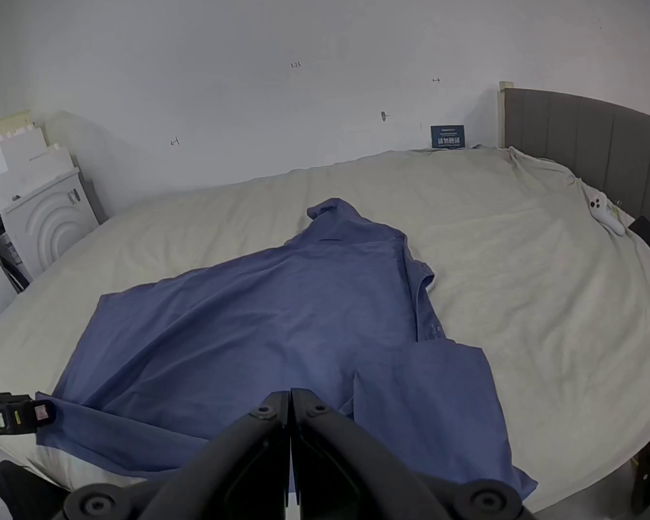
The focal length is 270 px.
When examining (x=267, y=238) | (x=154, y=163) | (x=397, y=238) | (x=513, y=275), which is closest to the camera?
(x=513, y=275)

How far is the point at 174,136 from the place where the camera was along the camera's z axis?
1100mm

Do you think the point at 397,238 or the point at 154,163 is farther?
the point at 154,163

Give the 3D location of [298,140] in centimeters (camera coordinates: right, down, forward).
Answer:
(-11.0, -53.9, 115.7)

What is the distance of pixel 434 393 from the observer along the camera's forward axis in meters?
0.235

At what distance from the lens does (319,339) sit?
32.9 centimetres

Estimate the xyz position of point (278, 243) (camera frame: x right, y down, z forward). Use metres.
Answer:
(-0.096, -0.035, 0.557)

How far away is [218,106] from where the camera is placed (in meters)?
1.051

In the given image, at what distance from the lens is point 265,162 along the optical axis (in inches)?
47.26

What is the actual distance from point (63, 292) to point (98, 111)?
1.090 meters

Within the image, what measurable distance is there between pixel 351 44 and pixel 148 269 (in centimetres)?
115.3

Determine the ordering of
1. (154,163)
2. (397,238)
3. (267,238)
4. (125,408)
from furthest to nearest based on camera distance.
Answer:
(154,163)
(267,238)
(397,238)
(125,408)

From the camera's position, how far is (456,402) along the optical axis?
8.85 inches

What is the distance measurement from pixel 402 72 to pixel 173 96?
3.419 feet

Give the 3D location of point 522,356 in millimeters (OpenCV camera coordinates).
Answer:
(241, 110, 265)

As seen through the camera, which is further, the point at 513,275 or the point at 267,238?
the point at 267,238

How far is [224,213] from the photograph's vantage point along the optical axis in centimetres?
76.9

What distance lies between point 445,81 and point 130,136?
5.067ft

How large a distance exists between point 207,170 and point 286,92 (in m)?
0.524

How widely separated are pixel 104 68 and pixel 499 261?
5.753 feet

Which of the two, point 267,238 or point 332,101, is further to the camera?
point 332,101

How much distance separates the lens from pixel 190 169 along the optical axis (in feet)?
3.916

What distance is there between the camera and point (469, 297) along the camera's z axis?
1.187ft
